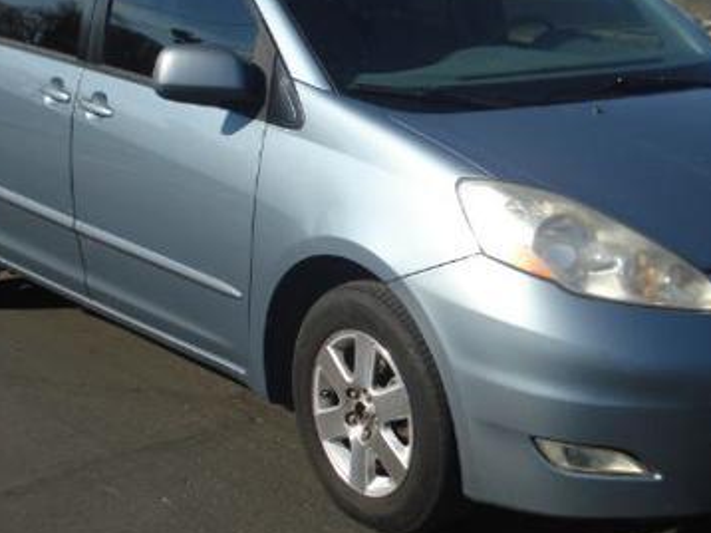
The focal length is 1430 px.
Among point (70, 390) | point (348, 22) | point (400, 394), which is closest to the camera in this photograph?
point (400, 394)

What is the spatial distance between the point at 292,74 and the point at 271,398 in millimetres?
998

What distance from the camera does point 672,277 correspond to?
11.4 feet

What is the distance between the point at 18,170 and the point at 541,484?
2836 mm

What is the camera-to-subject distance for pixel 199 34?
4.75 metres

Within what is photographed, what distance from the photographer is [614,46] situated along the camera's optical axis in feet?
15.9

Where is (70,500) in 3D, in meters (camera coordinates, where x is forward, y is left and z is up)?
(4.42, 0.85, -0.70)

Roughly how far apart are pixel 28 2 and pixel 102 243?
121cm

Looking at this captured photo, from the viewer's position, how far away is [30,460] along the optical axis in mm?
4750

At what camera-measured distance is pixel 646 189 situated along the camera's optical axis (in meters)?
3.71

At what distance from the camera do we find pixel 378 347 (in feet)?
12.8

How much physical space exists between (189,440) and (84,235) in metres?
0.88

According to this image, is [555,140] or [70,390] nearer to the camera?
[555,140]

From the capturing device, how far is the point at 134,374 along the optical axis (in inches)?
218

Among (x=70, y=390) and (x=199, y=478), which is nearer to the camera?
(x=199, y=478)

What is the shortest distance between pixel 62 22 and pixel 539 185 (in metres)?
2.47

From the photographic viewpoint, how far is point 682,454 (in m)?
3.46

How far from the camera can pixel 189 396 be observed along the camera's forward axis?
527 centimetres

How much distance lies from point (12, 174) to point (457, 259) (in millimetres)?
2583

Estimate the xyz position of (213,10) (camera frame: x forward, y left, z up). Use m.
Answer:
(4.72, 0.47, 0.84)

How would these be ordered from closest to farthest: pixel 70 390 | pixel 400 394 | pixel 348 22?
pixel 400 394 → pixel 348 22 → pixel 70 390

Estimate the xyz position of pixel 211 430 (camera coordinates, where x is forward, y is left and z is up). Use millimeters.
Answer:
(4935, 486, -554)

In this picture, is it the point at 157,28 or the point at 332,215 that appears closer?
the point at 332,215
